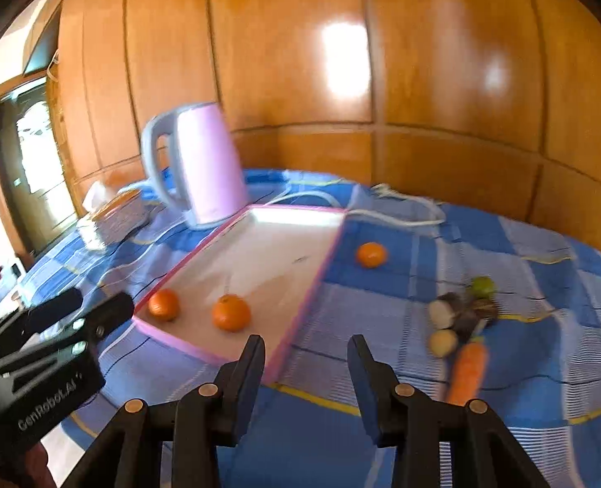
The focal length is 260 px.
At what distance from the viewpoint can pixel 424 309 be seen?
0.258 meters

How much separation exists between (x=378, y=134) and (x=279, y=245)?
0.324m

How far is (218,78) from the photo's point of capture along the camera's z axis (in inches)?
20.84

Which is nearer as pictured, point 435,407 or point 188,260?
point 435,407

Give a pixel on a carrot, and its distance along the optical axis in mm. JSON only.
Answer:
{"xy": [467, 371], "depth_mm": 162}

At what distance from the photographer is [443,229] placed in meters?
0.394

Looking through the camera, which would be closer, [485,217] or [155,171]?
[155,171]

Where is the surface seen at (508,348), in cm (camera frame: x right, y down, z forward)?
(22.2, 10.4, 18.8)

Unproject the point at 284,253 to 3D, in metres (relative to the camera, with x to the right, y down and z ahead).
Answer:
(-0.023, 0.013, 0.368)

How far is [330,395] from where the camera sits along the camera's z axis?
18.1 centimetres

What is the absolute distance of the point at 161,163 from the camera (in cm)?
73.9

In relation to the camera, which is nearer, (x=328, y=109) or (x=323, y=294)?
(x=323, y=294)

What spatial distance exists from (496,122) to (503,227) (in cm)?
21.9

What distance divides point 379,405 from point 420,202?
47.4 cm

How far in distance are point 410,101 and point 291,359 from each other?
50.2 centimetres

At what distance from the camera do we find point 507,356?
180mm

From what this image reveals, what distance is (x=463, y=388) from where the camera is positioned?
0.499 feet

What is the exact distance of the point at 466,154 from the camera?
16.93 inches
